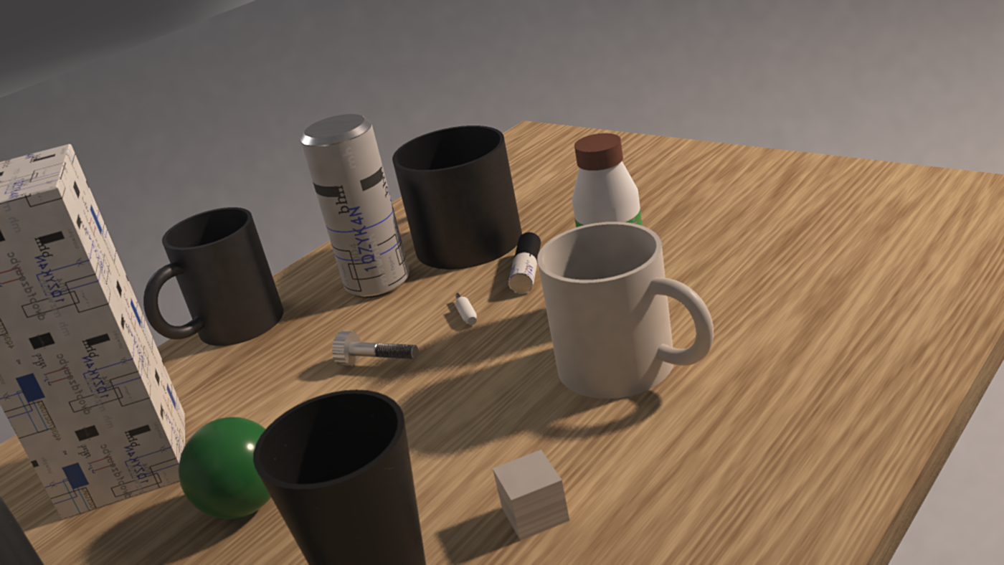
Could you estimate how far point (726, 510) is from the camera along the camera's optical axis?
49.1 centimetres

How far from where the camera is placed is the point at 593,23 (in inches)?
158.22

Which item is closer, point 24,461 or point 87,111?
point 24,461

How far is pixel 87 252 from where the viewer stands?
519mm

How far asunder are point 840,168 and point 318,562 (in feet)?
1.830

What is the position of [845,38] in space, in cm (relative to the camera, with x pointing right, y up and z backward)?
(116.8, 83.1, -330.0)

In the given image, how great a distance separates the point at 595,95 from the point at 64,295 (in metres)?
2.857

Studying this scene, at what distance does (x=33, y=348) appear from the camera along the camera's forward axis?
0.530 metres

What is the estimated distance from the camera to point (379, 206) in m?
0.720

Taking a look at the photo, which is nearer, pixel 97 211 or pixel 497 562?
pixel 497 562

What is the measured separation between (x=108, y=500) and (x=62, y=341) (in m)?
0.111

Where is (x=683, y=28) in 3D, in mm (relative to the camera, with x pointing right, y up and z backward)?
(697, 979, -3734)

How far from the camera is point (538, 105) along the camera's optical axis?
326.1 cm

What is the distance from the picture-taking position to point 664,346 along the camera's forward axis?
58.2 centimetres

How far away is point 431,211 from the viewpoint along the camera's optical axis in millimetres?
747

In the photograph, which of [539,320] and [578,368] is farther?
[539,320]

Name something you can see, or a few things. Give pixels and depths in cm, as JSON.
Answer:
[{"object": "mug", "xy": [617, 312], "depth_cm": 55.8}]

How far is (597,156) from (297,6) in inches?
202.35
